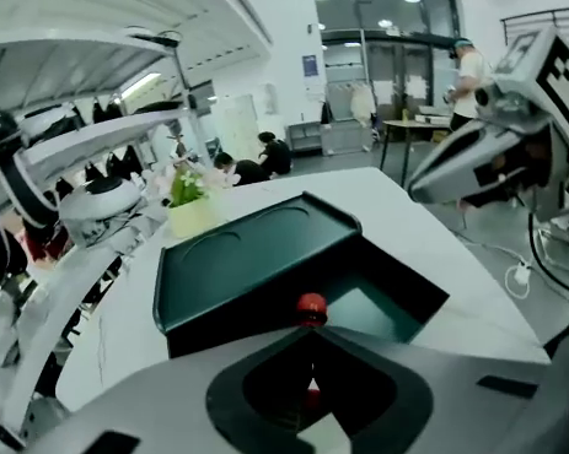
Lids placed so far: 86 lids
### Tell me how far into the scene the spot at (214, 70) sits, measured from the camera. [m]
3.41 meters

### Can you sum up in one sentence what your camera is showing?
A gripper is in front of a dark green box with its lid resting askew on a white table, in a bright room with people in the background.

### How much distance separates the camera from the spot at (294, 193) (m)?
0.52 meters

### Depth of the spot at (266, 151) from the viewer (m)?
3.06 meters

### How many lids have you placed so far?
86 lids

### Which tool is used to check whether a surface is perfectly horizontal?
A spirit level

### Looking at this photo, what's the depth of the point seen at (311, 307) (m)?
0.17 meters

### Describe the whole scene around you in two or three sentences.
I'm looking over a pale table holding a dark green, partly open box, a small red object near my gripper and a flowering plant in a light yellow-green pot. Another robotic gripper with a black-and-white marker is on the right, and cluttered white shelves are on the left. In the background, a few people are in a large room with glass doors.

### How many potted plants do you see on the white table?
One

